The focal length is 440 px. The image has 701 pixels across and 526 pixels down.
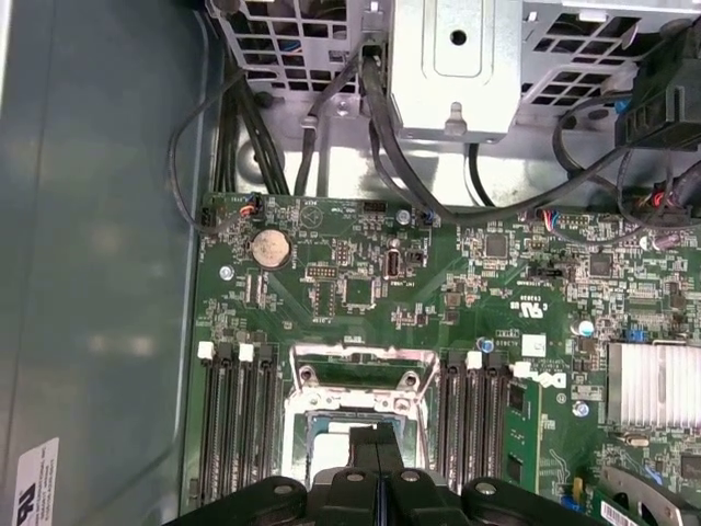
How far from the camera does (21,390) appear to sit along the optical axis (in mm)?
115

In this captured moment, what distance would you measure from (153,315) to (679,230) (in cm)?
27.7

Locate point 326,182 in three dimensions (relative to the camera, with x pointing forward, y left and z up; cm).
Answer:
(25.5, 1.2, 5.0)

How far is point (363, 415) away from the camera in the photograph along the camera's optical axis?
22.6cm

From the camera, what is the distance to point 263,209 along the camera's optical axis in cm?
23.8

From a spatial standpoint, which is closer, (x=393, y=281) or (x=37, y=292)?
(x=37, y=292)

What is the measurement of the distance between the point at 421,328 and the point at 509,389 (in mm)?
54

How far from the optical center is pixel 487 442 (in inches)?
8.92

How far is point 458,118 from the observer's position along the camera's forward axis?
0.160 meters

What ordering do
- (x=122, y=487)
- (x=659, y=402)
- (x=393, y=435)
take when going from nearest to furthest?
(x=393, y=435) < (x=122, y=487) < (x=659, y=402)

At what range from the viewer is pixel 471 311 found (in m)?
0.236

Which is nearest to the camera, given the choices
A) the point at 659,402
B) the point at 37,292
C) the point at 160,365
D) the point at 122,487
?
the point at 37,292

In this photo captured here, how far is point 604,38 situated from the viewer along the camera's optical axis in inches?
7.29

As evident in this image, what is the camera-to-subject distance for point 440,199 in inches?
9.95

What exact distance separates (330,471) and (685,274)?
0.768 ft

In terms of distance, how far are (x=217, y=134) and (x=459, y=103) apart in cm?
15.5

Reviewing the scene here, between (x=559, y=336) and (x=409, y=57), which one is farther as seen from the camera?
(x=559, y=336)

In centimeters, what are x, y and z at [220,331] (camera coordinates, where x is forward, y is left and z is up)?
(23.4, 6.9, -3.4)

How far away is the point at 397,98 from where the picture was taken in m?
0.159

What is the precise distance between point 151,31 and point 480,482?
201 millimetres

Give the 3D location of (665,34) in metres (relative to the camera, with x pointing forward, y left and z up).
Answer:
(0.177, -0.130, 0.096)

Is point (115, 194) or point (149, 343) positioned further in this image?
point (149, 343)
